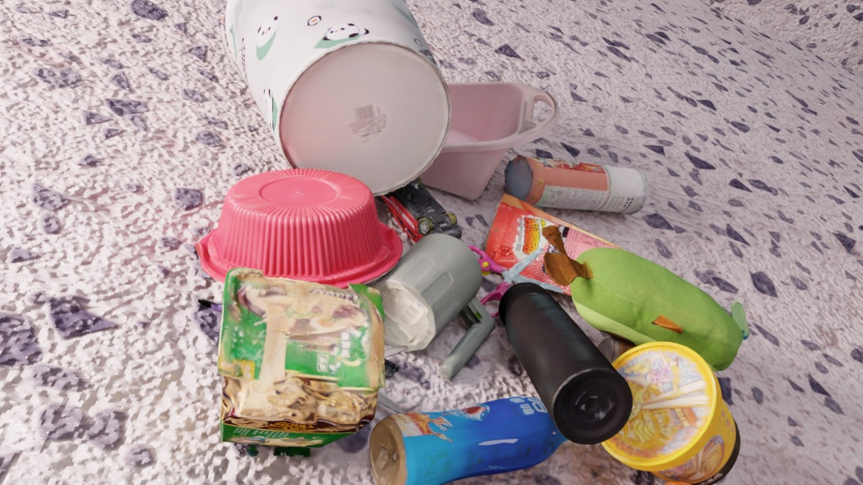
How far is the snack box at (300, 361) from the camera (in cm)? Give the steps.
Edges: (300, 280), (300, 456)
Physical size across the line of sight ≈ 13.4 cm
Apparent size = 456 − 280 = 176 px
Focal length ≈ 770 px
Depth = focal length × physical size ÷ apparent size = 770 × 13.4 ÷ 176 = 58.6 cm
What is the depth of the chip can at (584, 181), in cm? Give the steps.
Edges: (504, 178), (647, 195)
Physical size across the line of sight ≈ 20.4 cm
Apparent size = √((647 − 504)² + (195 − 178)²) = 144 px
Depth = focal length × physical size ÷ apparent size = 770 × 20.4 ÷ 144 = 109.1 cm
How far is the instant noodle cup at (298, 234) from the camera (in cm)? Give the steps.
Edges: (196, 244), (402, 254)
Physical size across the line of sight ≈ 19.6 cm
Apparent size = √((402 − 196)² + (254 − 244)²) = 206 px
Depth = focal length × physical size ÷ apparent size = 770 × 19.6 ÷ 206 = 73.3 cm
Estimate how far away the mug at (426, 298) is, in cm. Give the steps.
Edges: (444, 233), (444, 377)
Physical size across the line of sight ≈ 14.4 cm
Apparent size = 377 − 233 = 144 px
Depth = focal length × physical size ÷ apparent size = 770 × 14.4 ÷ 144 = 77.0 cm
